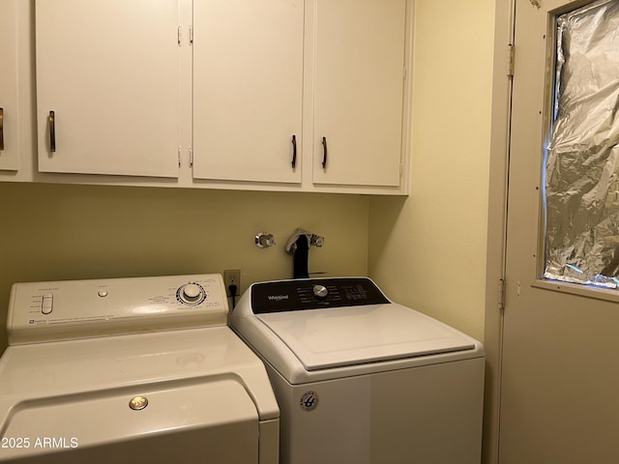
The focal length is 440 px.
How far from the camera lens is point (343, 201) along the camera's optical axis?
2.19m

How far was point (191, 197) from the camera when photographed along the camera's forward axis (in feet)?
6.17

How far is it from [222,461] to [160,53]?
1248 mm

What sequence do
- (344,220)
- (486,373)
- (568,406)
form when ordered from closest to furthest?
(568,406), (486,373), (344,220)

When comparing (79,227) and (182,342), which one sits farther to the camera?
(79,227)

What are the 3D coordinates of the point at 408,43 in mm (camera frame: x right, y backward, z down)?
(416, -1835, -794)

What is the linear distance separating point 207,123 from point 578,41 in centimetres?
117

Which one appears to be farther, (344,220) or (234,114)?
(344,220)

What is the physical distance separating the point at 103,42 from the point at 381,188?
1144mm

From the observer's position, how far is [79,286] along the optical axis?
154 cm

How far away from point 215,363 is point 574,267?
105cm

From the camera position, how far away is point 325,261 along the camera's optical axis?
85.4 inches

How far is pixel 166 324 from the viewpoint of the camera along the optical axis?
1566mm

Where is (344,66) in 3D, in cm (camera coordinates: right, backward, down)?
(14, -173, -66)

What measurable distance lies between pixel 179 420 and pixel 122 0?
1.28 m

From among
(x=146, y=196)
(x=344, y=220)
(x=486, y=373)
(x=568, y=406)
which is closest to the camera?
(x=568, y=406)

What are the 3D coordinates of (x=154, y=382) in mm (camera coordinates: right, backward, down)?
(-391, -1102, 379)

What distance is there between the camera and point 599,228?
1171mm

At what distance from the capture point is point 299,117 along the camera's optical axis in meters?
1.67

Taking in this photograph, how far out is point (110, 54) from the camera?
140cm

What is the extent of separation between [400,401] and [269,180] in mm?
889

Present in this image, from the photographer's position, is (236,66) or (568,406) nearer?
(568,406)

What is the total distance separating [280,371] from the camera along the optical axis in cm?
122
